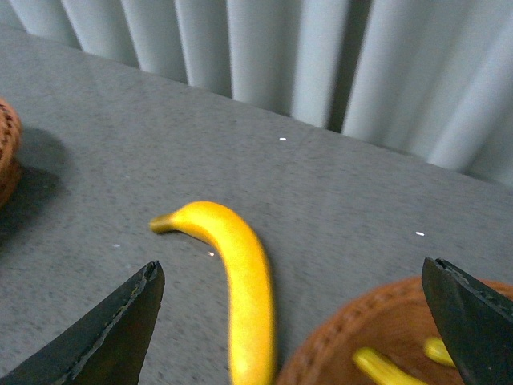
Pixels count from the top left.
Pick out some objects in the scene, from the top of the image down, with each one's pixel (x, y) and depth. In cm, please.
brown woven basket: [10, 126]; 32.6 cm
brown woven basket: [387, 288]; 20.8 cm
yellow banana: [252, 322]; 22.5 cm
yellow banana: [375, 365]; 20.3 cm

